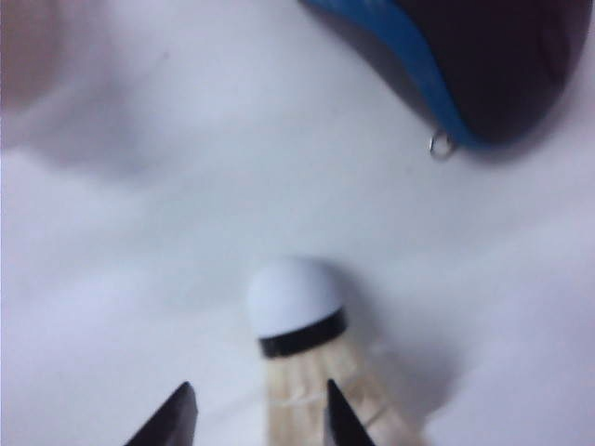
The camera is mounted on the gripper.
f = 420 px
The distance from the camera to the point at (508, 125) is 0.116 metres.
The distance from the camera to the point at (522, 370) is 0.156 metres.
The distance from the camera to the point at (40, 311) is 0.124 metres.
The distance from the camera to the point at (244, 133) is 0.125 metres.
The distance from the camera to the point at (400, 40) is 0.100 metres.
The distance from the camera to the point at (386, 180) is 0.135 metres.
